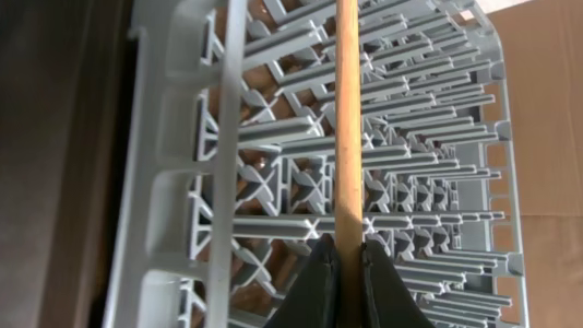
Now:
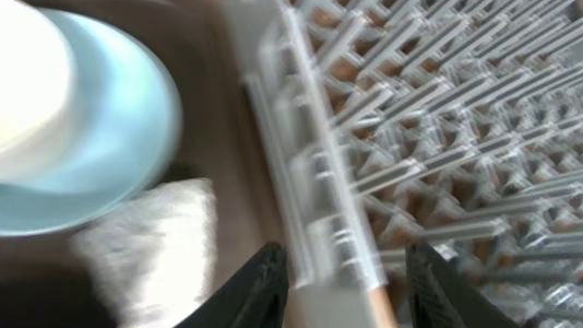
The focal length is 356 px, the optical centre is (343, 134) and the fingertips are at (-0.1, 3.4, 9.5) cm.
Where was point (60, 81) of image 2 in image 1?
out of view
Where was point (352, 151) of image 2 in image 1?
[239, 175]
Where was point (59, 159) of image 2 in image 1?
out of view
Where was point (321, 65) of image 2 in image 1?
[245, 63]
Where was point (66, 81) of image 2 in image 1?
out of view
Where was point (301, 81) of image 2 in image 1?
[216, 71]
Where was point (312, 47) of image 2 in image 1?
[245, 38]
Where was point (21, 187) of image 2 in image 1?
out of view
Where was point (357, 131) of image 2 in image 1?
[250, 152]
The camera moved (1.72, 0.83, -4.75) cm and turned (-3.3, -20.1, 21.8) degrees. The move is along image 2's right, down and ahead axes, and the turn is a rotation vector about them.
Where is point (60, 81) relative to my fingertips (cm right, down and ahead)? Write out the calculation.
Match in image 1: out of view, so can't triangulate
Estimated depth ≈ 14.3 cm
Right of the camera = (x - centre x) · depth / focal length = (60 - 343) · 14.3 / 356 = -11.4 cm
Down from the camera = (y - centre y) · depth / focal length = (81 - 134) · 14.3 / 356 = -2.1 cm
Offset = (right, down, depth) - fingertips = (-11.4, -2.1, 14.3) - (-0.1, 3.4, 9.5) = (-11.3, -5.5, 4.8) cm
Between the fingers? no
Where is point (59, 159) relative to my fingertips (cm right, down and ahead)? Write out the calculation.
Match in image 1: out of view, so can't triangulate
Estimated depth ≈ 18.8 cm
Right of the camera ≈ -15.2 cm
Down from the camera ≈ 1.3 cm
Offset = (right, down, depth) - fingertips = (-15.2, 1.3, 18.8) - (-0.1, 3.4, 9.5) = (-15.1, -2.1, 9.3) cm
Between the fingers? no
